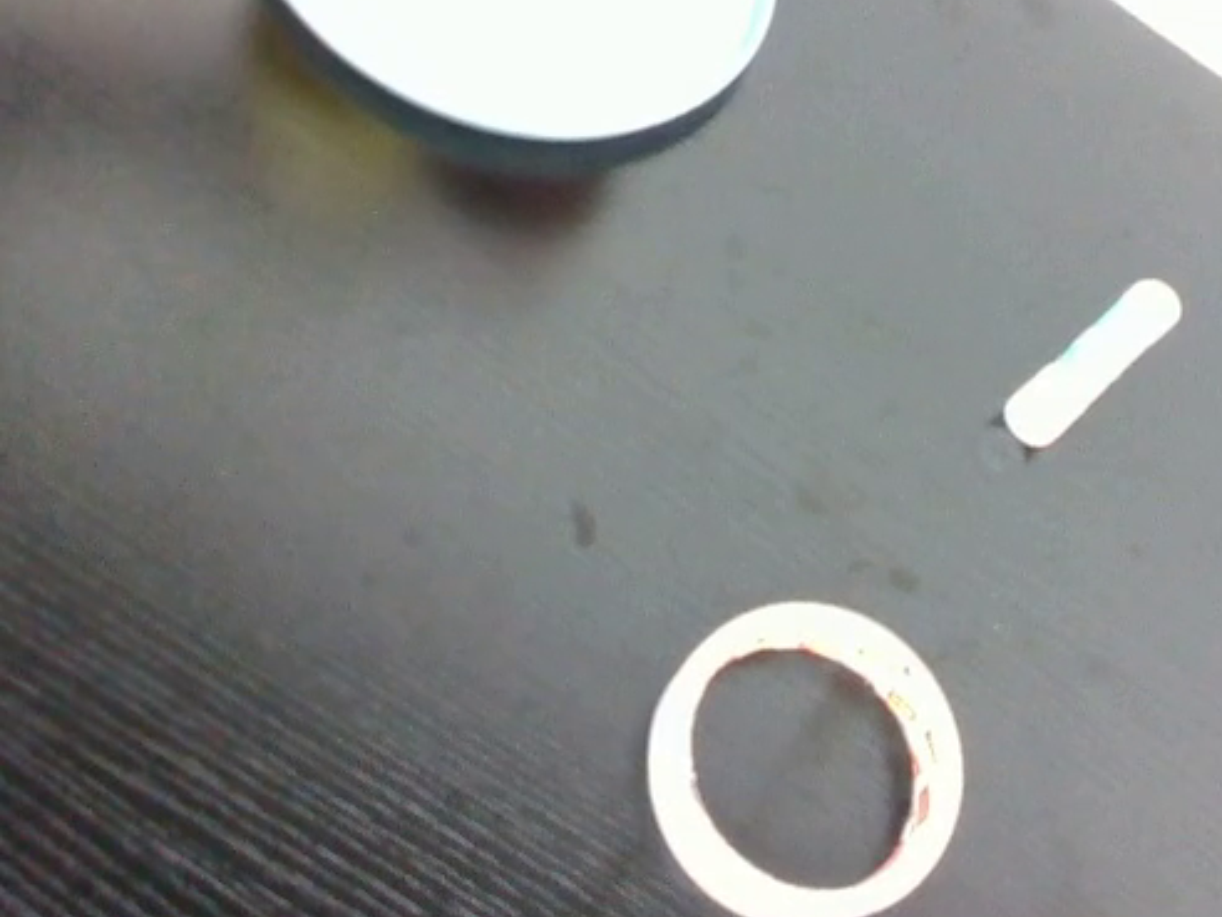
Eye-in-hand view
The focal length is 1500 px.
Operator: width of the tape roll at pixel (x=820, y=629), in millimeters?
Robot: Maybe 90 mm.
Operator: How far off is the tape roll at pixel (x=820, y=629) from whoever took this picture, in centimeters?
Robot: I'd say 45.2 cm.
